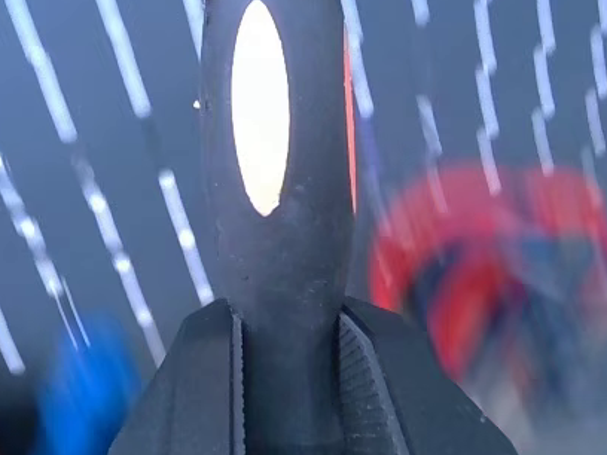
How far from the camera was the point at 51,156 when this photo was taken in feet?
0.546

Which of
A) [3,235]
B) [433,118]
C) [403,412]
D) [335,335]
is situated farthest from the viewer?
[433,118]

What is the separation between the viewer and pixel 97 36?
0.161m

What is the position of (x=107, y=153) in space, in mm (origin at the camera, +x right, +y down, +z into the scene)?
(-58, -22, 171)

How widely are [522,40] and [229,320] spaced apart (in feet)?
0.527

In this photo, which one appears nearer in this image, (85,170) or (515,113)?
(85,170)

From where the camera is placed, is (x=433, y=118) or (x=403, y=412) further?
(x=433, y=118)

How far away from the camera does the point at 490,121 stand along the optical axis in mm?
208

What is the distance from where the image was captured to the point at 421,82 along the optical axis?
0.639 feet

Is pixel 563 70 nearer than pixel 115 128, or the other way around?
pixel 115 128

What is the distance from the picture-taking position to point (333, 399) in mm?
88

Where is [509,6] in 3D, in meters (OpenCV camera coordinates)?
(0.064, -0.069, 0.196)

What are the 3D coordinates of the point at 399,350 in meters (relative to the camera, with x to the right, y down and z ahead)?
(0.012, 0.016, 0.078)

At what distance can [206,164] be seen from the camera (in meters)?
0.091

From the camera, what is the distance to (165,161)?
0.178 metres

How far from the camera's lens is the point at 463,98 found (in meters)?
0.202

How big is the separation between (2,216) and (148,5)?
0.074 metres

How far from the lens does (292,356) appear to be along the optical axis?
8.5 centimetres

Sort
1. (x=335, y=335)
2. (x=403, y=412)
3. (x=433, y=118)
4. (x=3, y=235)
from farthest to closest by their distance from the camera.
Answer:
(x=433, y=118), (x=3, y=235), (x=335, y=335), (x=403, y=412)

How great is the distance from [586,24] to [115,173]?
0.528ft

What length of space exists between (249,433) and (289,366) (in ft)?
0.039

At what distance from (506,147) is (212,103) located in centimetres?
15.1

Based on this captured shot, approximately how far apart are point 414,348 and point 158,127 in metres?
0.120
